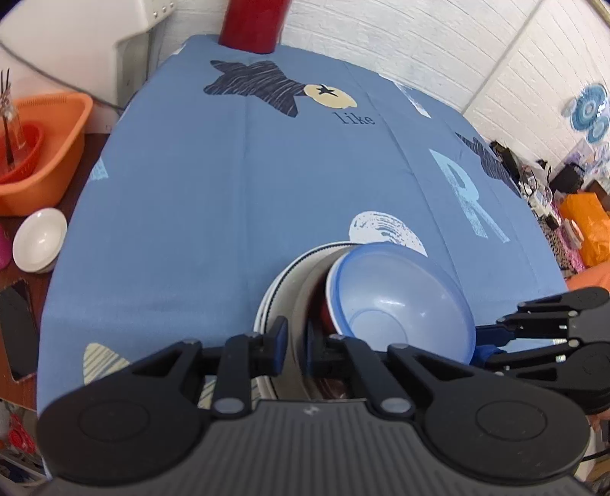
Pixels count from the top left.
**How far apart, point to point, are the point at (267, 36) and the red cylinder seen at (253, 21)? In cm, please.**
5.2 cm

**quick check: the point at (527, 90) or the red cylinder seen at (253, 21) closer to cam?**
the red cylinder seen at (253, 21)

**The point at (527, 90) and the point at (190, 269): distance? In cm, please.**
123.0 cm

